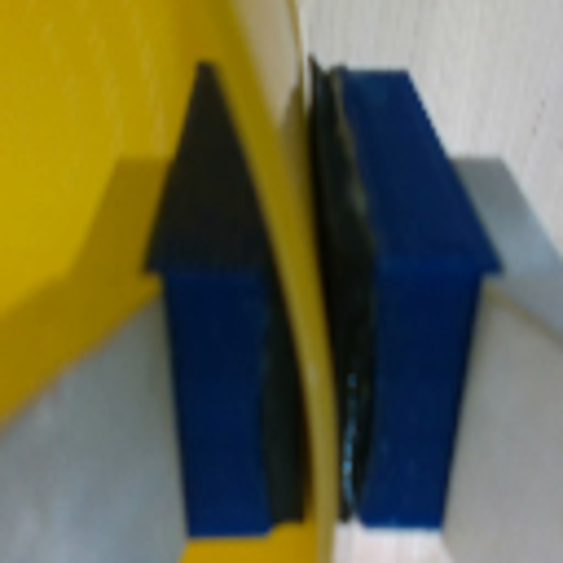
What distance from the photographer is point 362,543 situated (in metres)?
0.449
